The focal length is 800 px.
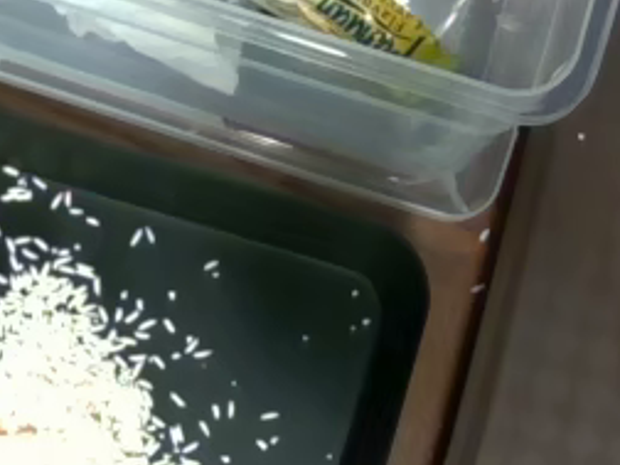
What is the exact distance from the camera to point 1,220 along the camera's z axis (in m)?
0.305

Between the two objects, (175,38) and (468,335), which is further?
(468,335)

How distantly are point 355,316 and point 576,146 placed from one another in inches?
4.56

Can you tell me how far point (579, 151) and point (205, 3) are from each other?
0.176 m

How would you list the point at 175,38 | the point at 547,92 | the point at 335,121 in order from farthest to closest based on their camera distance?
the point at 335,121 → the point at 175,38 → the point at 547,92

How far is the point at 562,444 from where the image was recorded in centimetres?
29.9

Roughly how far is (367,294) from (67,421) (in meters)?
0.122

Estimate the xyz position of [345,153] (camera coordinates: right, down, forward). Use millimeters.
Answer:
(14, -30, 309)

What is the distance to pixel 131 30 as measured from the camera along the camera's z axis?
26.1 centimetres

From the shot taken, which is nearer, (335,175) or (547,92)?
(547,92)

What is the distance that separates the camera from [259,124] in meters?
0.304

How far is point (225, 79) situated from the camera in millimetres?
273

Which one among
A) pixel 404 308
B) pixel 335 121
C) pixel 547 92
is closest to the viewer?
pixel 547 92

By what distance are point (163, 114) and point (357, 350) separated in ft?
0.387

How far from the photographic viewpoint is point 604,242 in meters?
0.320

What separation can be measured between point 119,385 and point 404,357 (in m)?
0.106

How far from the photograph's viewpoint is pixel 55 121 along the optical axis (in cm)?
31.5

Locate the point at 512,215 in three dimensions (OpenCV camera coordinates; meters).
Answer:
(0.080, -0.007, 0.319)

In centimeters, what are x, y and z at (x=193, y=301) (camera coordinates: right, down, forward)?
(-4.4, 2.6, 30.2)

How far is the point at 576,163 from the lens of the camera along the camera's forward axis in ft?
1.075

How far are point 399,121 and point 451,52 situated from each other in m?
0.084

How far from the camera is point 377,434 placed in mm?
289

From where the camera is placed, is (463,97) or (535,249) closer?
(463,97)
